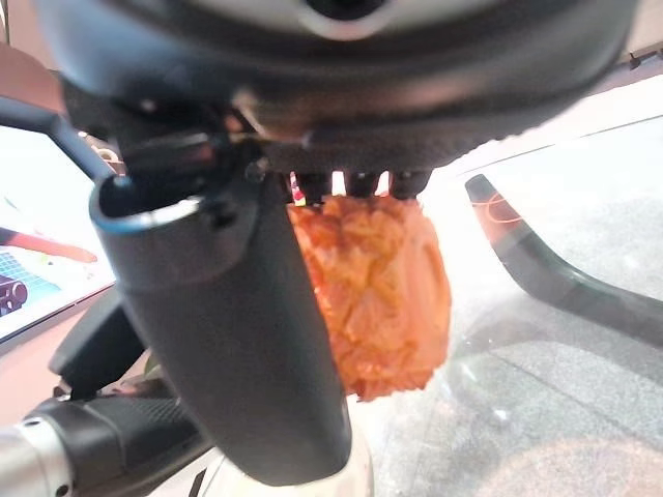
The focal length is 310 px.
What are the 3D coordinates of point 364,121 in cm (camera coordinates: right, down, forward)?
(0.5, -2.0, 4.5)

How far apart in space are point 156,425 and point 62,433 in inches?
1.63

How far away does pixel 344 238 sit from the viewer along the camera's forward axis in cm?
8.6

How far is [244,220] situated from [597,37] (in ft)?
0.176

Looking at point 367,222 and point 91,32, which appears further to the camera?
point 367,222

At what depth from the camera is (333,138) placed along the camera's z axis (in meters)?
0.047

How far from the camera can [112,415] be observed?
159mm

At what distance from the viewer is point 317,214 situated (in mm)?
89

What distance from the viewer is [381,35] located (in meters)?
0.038

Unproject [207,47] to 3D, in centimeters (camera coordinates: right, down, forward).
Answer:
(-1.5, -2.6, 3.8)

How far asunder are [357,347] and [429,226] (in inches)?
1.74

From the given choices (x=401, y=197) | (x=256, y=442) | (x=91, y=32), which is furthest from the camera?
(x=401, y=197)

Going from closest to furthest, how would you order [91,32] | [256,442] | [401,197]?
[91,32] < [256,442] < [401,197]

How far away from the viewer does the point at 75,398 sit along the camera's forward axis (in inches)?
6.69

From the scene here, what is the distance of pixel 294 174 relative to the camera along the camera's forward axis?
82mm

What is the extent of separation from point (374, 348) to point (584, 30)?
0.072 meters

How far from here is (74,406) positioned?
6.34 inches

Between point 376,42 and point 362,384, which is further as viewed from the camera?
point 362,384

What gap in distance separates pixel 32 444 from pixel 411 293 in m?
0.183

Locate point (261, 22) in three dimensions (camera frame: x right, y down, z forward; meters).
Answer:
(-0.010, -0.032, 0.042)

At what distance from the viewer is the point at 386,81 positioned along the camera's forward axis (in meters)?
0.041
